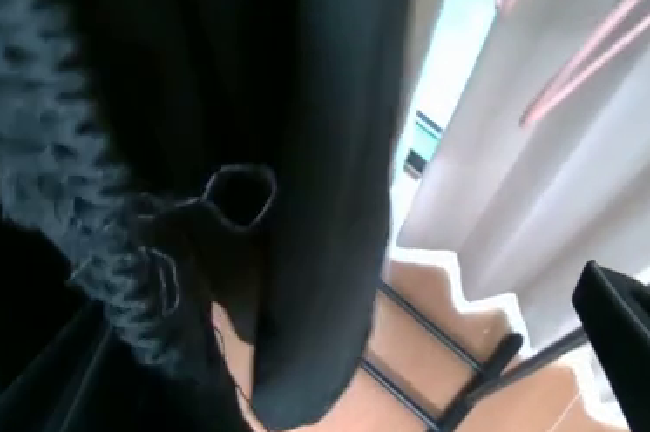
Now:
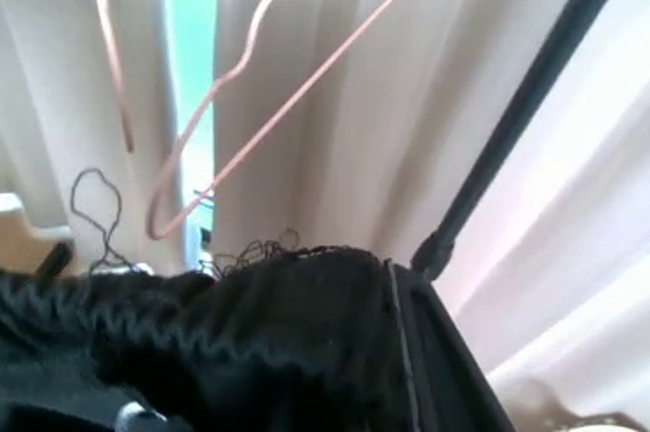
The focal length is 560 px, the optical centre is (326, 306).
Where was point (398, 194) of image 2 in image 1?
out of view
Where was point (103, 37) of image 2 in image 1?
out of view
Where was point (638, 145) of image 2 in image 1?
out of view
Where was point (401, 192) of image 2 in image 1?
out of view
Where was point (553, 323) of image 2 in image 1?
out of view
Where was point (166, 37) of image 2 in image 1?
out of view
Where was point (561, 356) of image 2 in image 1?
out of view
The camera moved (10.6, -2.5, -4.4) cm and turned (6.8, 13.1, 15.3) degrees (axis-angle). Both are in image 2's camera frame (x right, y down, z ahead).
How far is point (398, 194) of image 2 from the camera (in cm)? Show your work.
In image 1: out of view, so can't triangulate
Estimated depth ≈ 82.6 cm
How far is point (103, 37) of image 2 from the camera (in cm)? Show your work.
In image 1: out of view, so can't triangulate
Estimated depth ≈ 81.6 cm
